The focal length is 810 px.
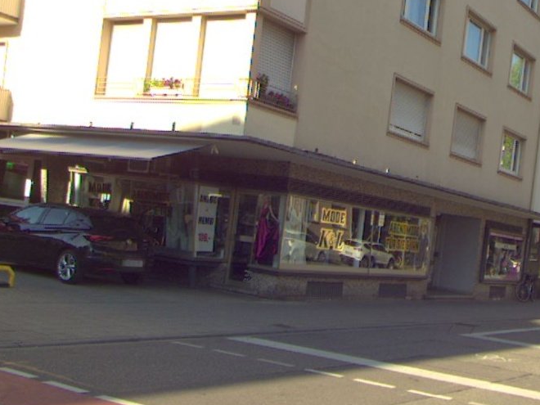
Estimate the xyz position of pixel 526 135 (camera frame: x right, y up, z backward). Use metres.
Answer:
(9.06, 2.29, -27.76)

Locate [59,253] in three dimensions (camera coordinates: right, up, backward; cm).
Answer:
(-393, -94, -1585)

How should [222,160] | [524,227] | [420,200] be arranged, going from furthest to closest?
[524,227], [420,200], [222,160]

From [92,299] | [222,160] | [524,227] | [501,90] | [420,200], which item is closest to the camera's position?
[92,299]

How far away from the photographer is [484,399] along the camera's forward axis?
27.5 ft

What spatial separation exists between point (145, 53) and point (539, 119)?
16.4 metres

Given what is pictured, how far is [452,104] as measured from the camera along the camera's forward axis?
2295 cm

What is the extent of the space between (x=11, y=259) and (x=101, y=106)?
12.6 ft

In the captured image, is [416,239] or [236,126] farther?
[416,239]

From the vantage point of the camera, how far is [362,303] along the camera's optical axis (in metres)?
19.4

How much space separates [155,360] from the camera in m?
9.14

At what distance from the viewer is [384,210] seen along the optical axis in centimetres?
2008

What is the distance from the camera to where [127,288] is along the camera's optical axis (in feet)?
54.2

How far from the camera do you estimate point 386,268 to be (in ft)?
69.2

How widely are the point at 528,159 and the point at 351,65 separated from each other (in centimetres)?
1211

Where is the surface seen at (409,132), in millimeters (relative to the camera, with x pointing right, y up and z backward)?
(3744, 1819, -21370)

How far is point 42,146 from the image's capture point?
17298 millimetres

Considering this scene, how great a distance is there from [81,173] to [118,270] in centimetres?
457

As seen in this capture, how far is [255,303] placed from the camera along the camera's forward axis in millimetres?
16595

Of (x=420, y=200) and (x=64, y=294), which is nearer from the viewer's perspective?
(x=64, y=294)

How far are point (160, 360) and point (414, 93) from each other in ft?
46.2

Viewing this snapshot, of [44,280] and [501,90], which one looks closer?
[44,280]

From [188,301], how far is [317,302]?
12.6 ft
